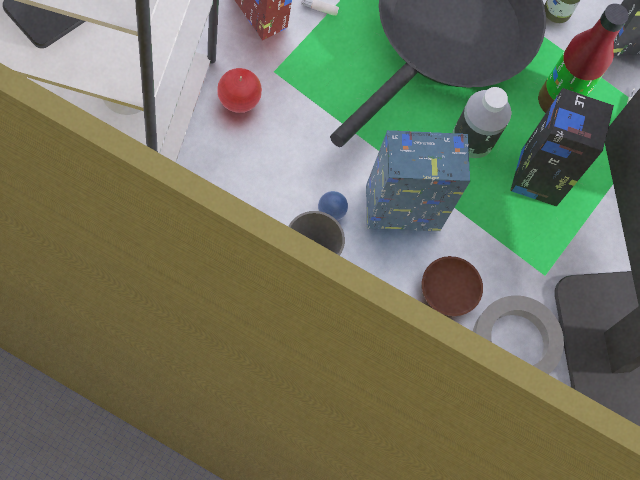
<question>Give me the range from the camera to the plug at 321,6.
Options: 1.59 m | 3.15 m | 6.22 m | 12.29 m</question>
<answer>1.59 m</answer>
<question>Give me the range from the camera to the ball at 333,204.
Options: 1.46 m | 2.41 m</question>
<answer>1.46 m</answer>
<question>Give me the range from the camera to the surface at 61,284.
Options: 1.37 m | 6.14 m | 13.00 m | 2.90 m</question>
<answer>1.37 m</answer>
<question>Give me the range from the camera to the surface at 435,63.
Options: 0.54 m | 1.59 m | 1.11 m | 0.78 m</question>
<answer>1.59 m</answer>
